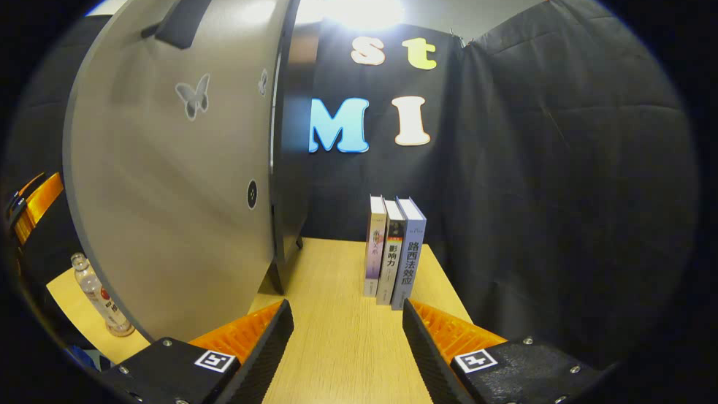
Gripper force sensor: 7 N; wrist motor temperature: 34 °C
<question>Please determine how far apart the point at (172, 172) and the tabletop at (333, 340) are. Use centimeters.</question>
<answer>About 41.8 centimeters.</answer>
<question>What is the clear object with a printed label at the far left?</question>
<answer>A bottle</answer>
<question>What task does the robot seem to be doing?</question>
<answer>It may be about to handle the books ahead of its open gripper, but the exact task isn't clear.</answer>
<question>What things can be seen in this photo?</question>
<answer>A large grey cabinet-like object, some upright books, a clear bottle, colourful letters, dark curtains and a gripper are in view on or around a wooden table.</answer>
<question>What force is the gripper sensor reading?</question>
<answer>7 N</answer>
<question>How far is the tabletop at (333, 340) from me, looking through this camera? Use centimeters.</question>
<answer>About 37.4 centimeters.</answer>
